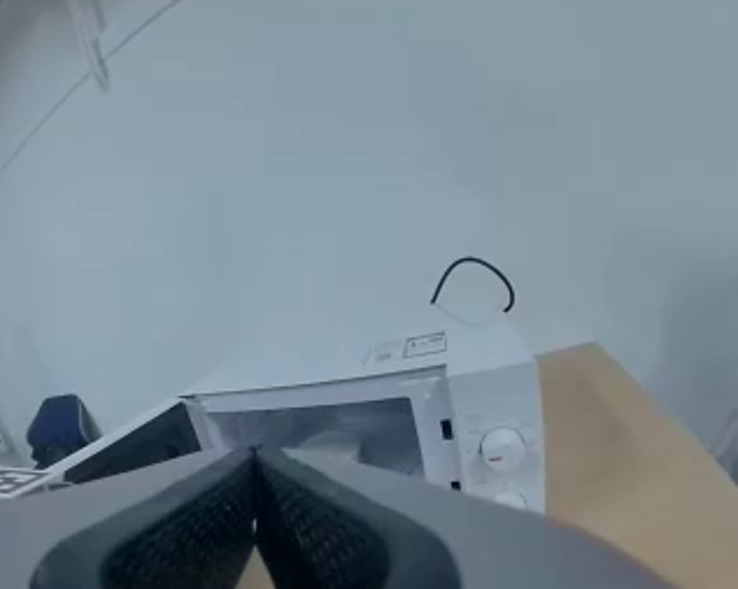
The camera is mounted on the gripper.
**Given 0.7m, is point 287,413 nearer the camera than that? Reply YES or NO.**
YES

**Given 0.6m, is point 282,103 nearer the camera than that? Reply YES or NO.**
NO

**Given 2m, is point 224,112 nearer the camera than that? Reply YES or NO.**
YES

